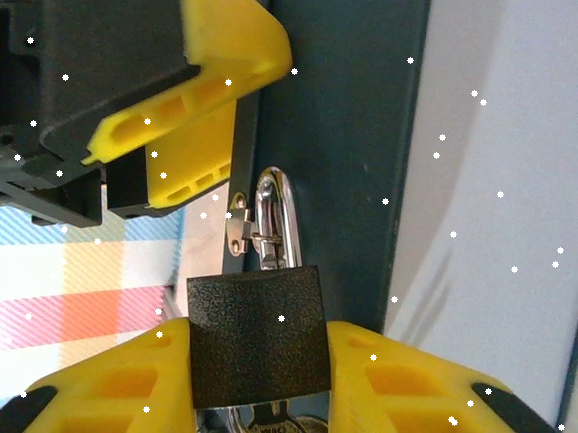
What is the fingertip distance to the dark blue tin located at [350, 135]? Around 5.5 centimetres
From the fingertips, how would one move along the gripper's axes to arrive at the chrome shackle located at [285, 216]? Right by 0.7 centimetres, up by 2.0 centimetres, forward by 2.6 centimetres
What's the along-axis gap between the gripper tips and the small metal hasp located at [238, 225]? Around 3.8 centimetres
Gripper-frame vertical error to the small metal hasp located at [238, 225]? Up by 1.0 centimetres
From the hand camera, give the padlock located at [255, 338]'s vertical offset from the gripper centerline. Up by 0.7 centimetres
